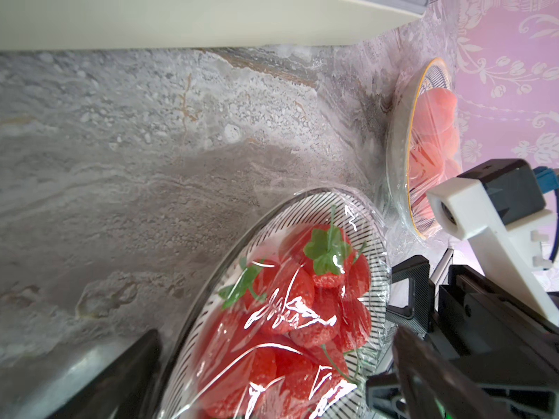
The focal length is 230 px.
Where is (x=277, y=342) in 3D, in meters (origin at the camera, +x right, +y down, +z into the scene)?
(-0.001, 0.067, 0.128)

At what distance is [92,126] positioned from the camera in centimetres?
9.1

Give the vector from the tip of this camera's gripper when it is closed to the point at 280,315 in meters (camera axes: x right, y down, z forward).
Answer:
(0.000, 0.005, 0.034)

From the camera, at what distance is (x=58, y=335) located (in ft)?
0.297

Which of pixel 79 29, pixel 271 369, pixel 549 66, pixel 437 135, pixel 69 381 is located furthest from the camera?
pixel 549 66

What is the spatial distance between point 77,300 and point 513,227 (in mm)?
219

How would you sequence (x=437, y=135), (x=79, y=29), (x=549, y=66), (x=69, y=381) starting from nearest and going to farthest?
1. (x=79, y=29)
2. (x=69, y=381)
3. (x=437, y=135)
4. (x=549, y=66)

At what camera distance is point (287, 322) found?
132 millimetres

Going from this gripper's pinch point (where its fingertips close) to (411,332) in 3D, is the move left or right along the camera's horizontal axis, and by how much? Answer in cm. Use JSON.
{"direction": "right", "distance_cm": 4.9}

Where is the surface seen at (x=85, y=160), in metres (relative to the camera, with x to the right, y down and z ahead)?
(-0.075, -0.018, 0.091)

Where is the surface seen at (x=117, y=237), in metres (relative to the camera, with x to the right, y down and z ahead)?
(-0.069, 0.011, 0.101)

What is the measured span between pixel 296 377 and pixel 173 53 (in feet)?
0.548

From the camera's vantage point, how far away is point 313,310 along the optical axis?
0.144 metres

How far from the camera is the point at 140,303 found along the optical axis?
0.360ft

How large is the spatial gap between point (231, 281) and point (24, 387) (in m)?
0.080

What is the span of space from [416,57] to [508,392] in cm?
36.3

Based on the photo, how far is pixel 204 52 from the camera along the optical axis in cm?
11.9

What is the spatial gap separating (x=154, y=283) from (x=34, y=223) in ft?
0.162

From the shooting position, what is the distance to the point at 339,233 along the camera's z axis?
15.7 cm

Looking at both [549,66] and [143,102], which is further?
[549,66]

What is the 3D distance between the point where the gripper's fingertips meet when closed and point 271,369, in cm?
3.7

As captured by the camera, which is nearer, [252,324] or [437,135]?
[252,324]

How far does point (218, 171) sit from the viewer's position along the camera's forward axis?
0.131 m

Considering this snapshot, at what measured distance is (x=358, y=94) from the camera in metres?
0.225

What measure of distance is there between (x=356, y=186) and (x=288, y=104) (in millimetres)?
116

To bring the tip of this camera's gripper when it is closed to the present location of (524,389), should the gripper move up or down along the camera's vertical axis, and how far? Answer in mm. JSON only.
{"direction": "down", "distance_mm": 23}

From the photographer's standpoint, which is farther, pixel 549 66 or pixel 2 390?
pixel 549 66
